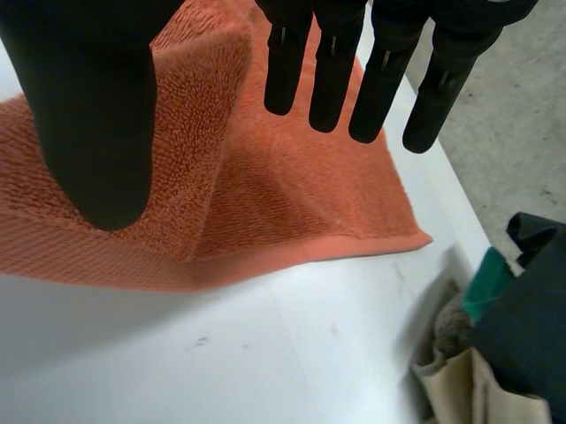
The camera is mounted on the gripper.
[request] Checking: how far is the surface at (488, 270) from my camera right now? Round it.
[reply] 30 centimetres
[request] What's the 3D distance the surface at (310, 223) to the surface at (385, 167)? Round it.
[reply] 17 centimetres
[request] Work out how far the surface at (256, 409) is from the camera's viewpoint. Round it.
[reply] 16 centimetres
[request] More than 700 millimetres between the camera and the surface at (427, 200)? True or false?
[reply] false
